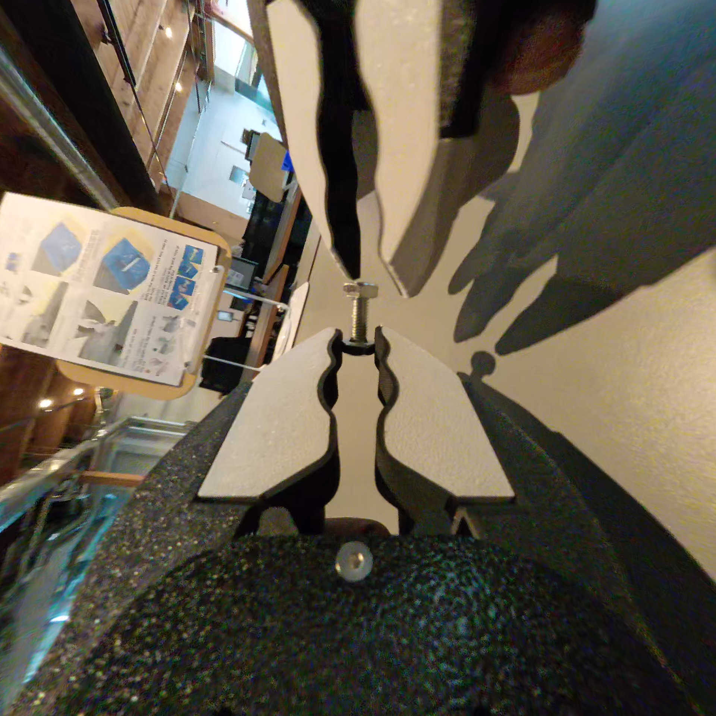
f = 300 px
Along the viewing direction, how far away is the beige table at (581, 426)?
Answer:
0.099 m
Camera-to-board at (104, 294) range?
Answer:
0.557 m
What's farther from the viewpoint: the surface at (158, 383) or the nut at (358, 347)?
Answer:
the surface at (158, 383)
what is distance of the surface at (167, 327) to the camera
Answer:
0.573 m
Report the point-to-point distance between the beige table at (581, 426) and the nut at (358, 347).
Answer:
0.081 m
How far is the surface at (262, 382) from me, looking through this camera?
Answer:
0.095 m
